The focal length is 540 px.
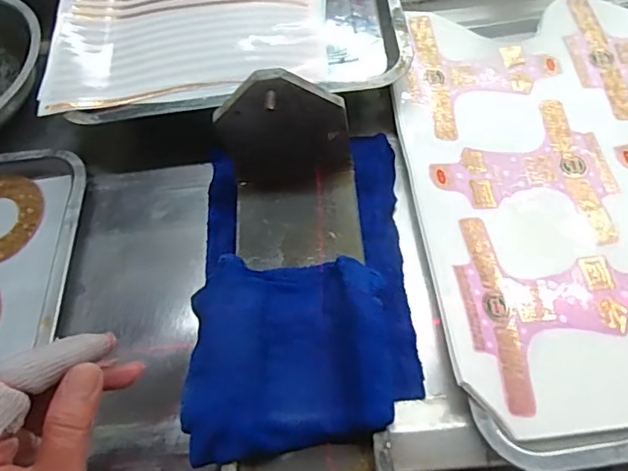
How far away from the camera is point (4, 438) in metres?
0.278

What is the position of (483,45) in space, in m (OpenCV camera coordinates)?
(0.165, -0.183, 0.494)

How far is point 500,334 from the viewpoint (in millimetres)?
380

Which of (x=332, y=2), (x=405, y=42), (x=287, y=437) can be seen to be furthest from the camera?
(x=332, y=2)

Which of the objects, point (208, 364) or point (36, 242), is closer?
point (208, 364)

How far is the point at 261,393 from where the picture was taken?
0.365 metres

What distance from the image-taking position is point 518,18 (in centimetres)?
49.7

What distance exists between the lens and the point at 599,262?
400 millimetres

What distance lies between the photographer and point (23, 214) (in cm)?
48.5

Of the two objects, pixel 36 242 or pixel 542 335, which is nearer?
pixel 542 335

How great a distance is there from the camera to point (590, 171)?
0.430 metres

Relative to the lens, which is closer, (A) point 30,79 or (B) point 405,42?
(B) point 405,42

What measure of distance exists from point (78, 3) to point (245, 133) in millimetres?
246

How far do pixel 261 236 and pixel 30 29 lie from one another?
0.329 meters

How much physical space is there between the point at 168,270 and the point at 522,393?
280 mm

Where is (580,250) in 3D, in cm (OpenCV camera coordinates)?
(20.2, 0.9, 40.5)

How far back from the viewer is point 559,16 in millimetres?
492

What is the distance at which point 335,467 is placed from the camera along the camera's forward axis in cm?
36.0

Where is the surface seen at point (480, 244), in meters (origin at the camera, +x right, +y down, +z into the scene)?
(0.127, 0.005, 0.409)

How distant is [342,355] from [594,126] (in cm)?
29.1

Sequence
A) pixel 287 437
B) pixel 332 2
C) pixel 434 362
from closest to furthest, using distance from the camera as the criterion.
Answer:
1. pixel 287 437
2. pixel 434 362
3. pixel 332 2

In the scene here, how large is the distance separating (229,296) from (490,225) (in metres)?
0.204

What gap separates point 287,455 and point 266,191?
202 millimetres
